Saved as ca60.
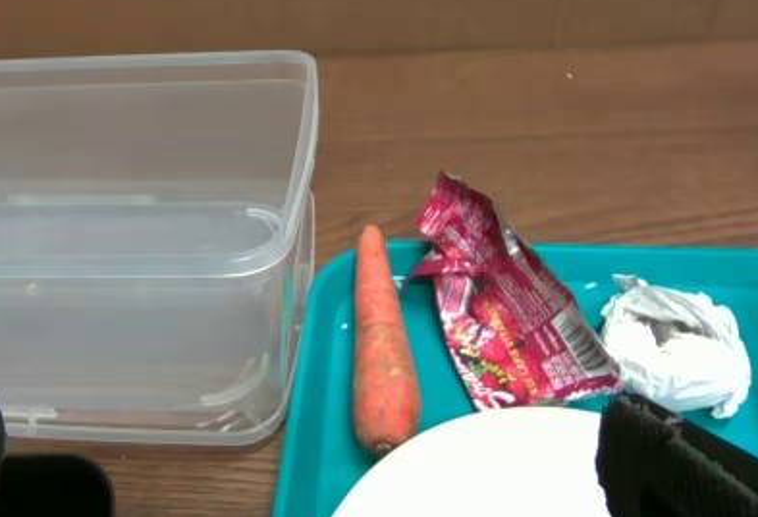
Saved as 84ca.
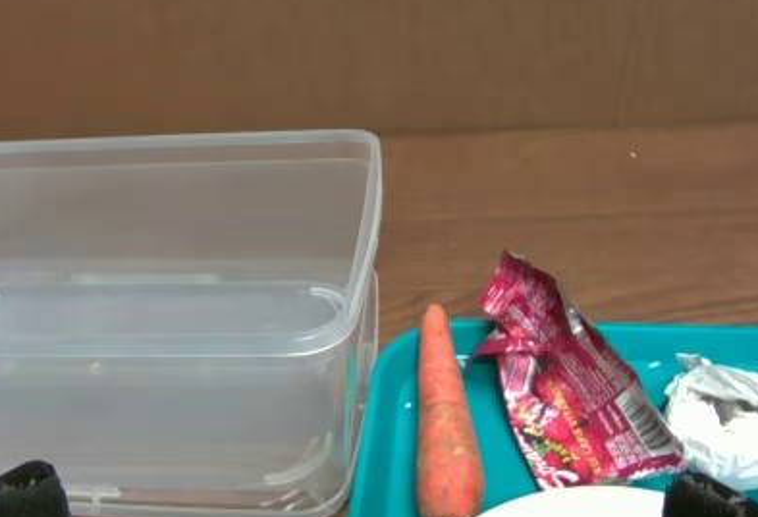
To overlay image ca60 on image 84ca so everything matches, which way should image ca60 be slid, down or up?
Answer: Down
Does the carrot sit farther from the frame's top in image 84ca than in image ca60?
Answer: Yes
